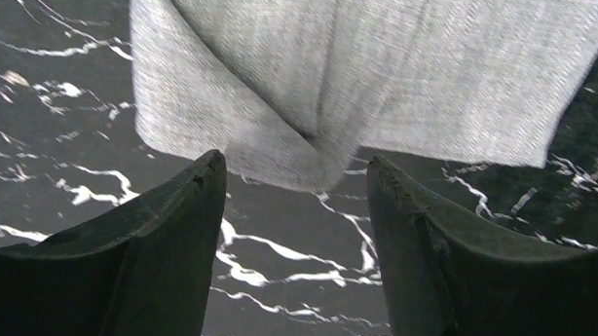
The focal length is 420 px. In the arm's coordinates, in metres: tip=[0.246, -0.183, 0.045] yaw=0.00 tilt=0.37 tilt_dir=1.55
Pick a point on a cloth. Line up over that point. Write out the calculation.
Cloth: at (379, 10)
Spot straight below the gripper: (294, 156)
Gap right in the picture ≈ 0.029 m
Gap up in the picture ≈ 0.047 m
Picture right, in the arm's axes = (cos(yaw), sin(yaw)) = (cos(0.00), sin(0.00)) = (1.000, 0.000)
Picture up, in the arm's axes = (-sin(yaw), cos(yaw)) = (0.000, 1.000)
Move = gap right × picture right + gap up × picture up = 0.029 × (1.000, 0.000) + 0.047 × (0.000, 1.000) = (0.029, 0.047) m
Target = tip + move = (0.246, -0.183) + (0.029, 0.047) = (0.275, -0.136) m
Length of the move = √(0.029² + 0.047²) = 0.055 m
Already lined up (within 0.02 m)? 0.055 ≥ 0.02, so no
